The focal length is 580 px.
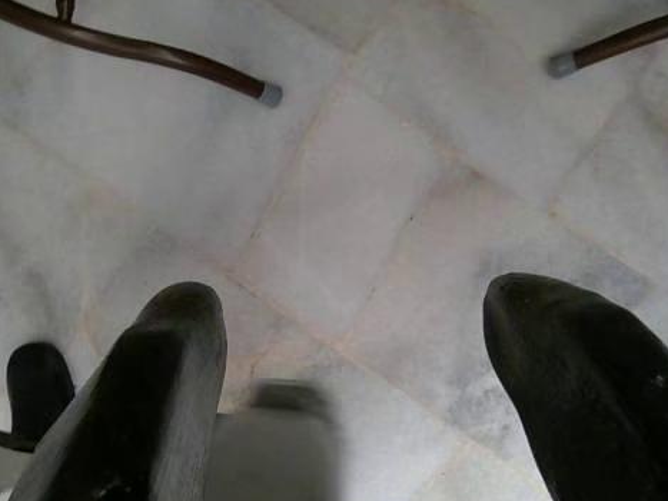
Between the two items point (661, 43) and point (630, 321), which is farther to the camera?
point (661, 43)

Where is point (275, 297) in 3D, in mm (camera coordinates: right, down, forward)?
(-68, 53, 649)

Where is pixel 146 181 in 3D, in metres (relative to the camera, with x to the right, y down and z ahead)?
(-0.223, -0.082, 0.665)

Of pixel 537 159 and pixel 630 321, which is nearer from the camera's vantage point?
pixel 630 321

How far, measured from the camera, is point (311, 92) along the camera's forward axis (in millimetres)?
677

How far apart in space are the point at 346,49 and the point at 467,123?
0.546 feet

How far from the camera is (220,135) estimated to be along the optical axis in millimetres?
671

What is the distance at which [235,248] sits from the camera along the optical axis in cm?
65.6

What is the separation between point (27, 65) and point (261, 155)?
1.040 feet

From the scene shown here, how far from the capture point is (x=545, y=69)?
0.679 m

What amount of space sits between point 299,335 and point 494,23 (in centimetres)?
42.9

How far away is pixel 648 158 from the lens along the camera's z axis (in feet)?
2.189

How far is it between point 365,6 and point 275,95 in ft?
0.502

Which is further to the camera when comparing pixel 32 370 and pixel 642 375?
pixel 32 370

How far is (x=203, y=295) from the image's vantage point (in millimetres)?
96

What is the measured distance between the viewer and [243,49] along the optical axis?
26.86 inches

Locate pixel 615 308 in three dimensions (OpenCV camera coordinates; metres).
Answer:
(0.038, 0.008, 0.080)

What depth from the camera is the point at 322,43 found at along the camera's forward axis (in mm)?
683

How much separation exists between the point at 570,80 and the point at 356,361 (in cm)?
40.5

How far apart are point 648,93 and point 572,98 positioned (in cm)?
8.5

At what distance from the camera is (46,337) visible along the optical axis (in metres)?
0.642
